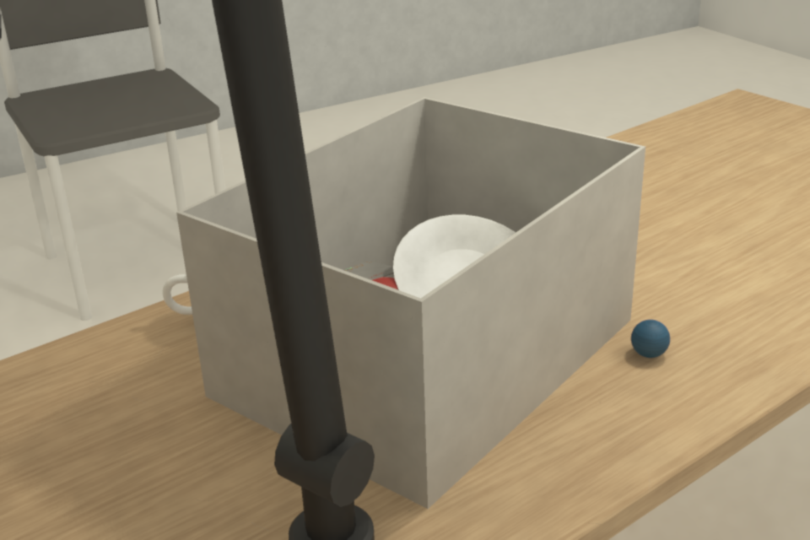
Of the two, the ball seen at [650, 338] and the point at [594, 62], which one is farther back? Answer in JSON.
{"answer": "point at [594, 62]"}

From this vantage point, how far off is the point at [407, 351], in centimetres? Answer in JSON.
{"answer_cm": 84.9}

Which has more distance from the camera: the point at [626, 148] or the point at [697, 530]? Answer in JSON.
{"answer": "point at [697, 530]"}

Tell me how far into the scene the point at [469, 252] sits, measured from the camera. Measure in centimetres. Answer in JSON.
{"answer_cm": 118.0}

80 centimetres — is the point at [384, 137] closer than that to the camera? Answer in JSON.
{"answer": false}

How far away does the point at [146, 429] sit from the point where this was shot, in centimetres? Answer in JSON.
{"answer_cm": 103.7}

